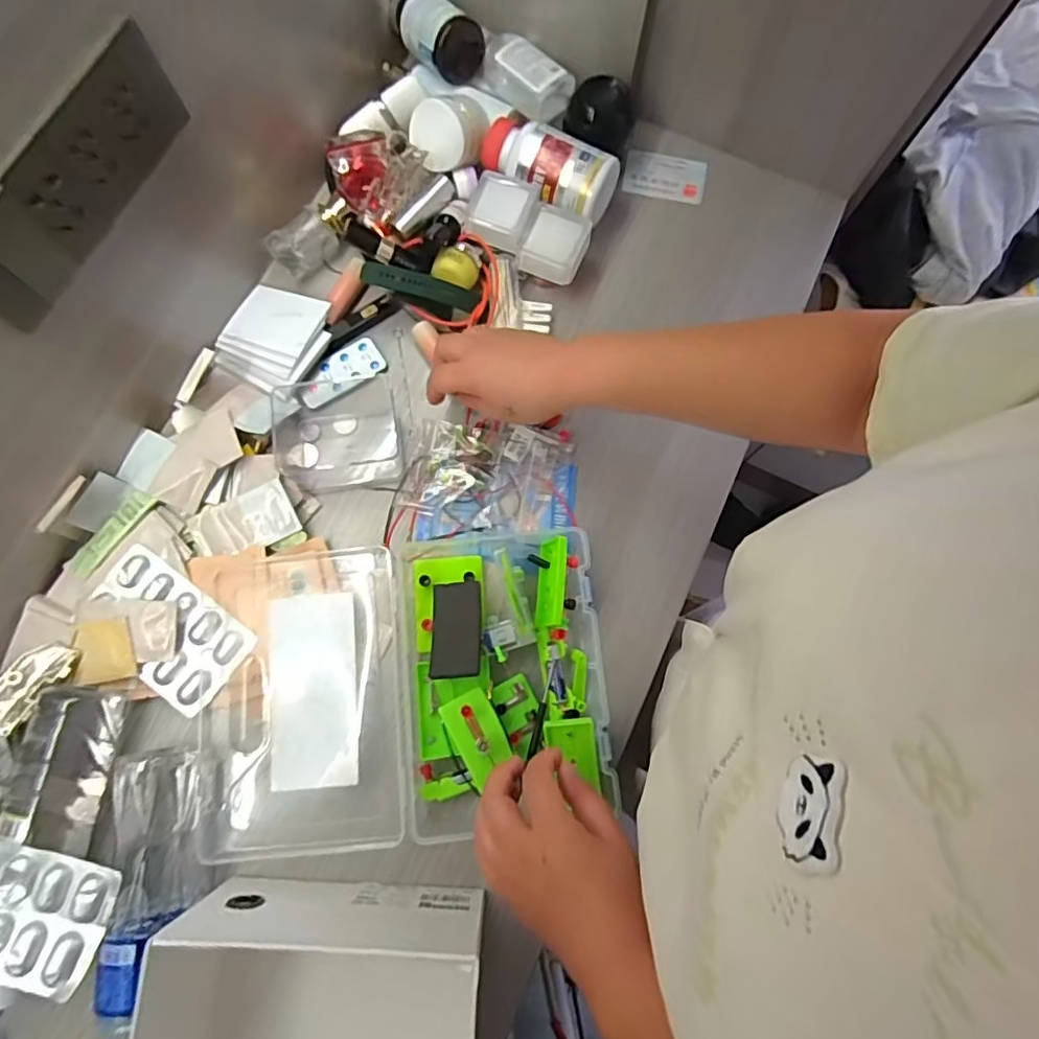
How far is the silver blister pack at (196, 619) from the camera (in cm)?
50.5
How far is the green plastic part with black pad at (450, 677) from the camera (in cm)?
49.0
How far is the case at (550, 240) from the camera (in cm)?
57.3
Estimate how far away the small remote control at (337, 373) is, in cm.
57.8
